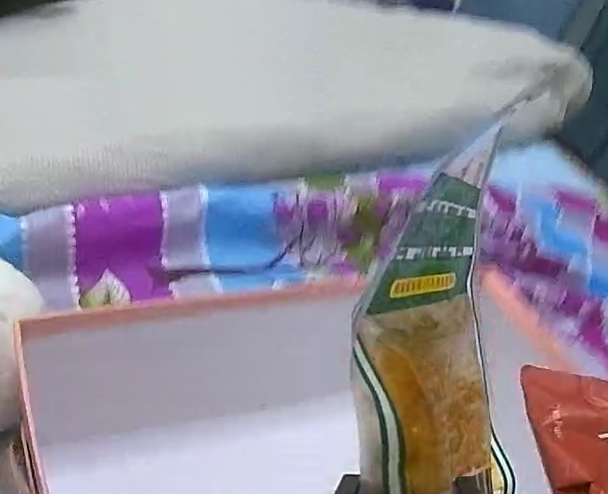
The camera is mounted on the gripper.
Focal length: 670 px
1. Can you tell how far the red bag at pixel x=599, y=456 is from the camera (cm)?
20.7
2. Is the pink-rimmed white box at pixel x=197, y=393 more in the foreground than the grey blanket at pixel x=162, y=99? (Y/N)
Y
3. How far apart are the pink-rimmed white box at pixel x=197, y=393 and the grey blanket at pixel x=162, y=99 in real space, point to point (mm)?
358
